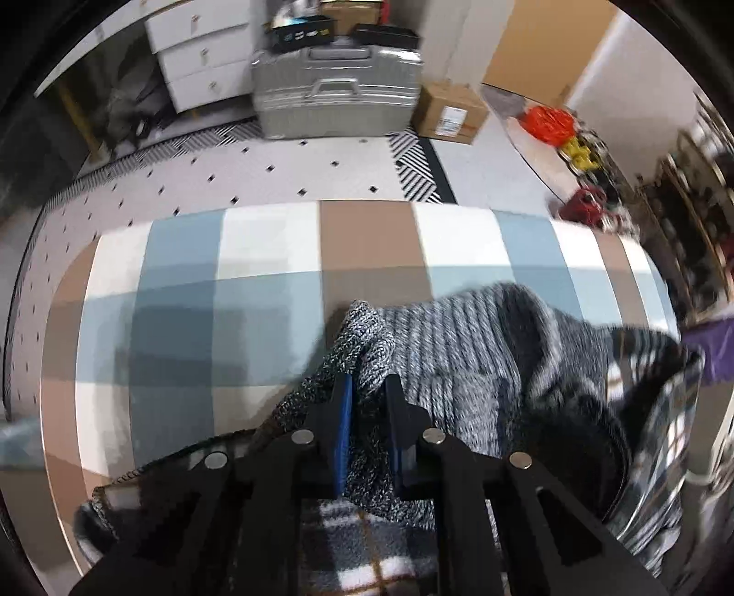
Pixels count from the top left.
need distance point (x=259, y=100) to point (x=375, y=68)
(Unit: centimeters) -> about 31.8 centimeters
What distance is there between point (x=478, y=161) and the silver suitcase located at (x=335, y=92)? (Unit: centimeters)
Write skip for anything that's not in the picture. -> about 48.1 centimeters
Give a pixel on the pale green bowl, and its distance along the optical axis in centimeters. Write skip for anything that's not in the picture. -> skip
